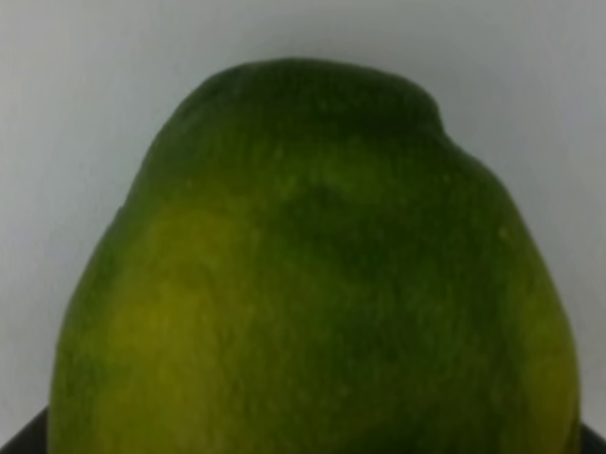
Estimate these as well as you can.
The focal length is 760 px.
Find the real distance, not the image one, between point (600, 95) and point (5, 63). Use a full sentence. The distance separating point (600, 95) and point (5, 63) is roughly 8.1 cm.
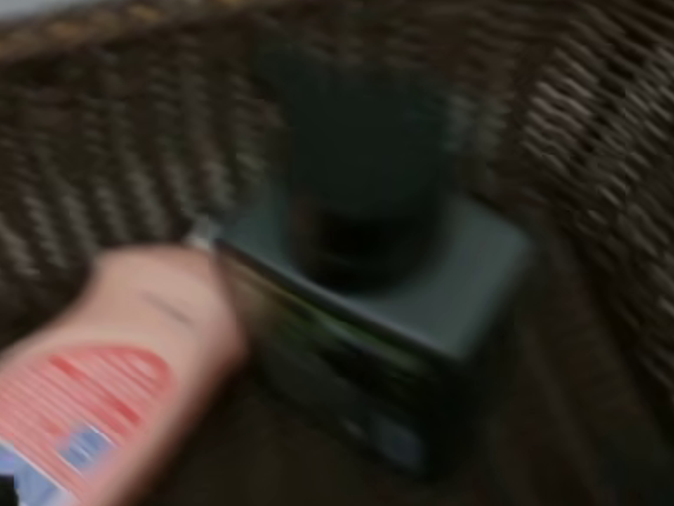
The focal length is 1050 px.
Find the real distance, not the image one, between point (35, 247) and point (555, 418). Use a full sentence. The distance separating point (35, 247) and point (555, 418) is roughly 18.1 cm.
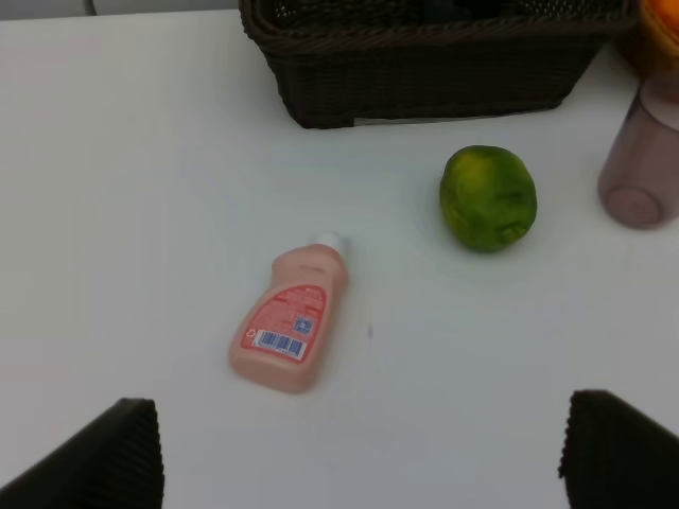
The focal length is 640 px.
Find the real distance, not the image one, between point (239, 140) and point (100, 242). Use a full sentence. The distance separating point (239, 140) and point (100, 242) is roughly 13.7 cm.
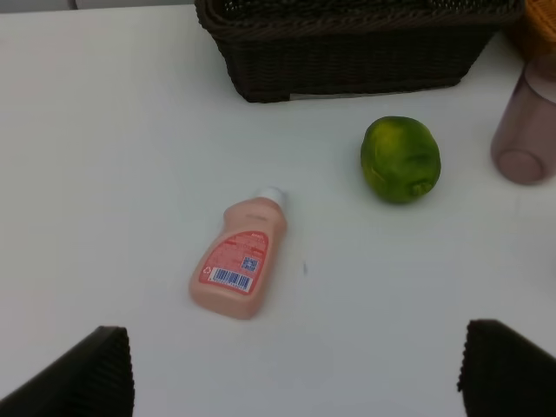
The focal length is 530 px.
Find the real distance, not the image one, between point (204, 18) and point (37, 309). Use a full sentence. The distance separating point (204, 18) and point (37, 309) is roughly 26.3 cm.
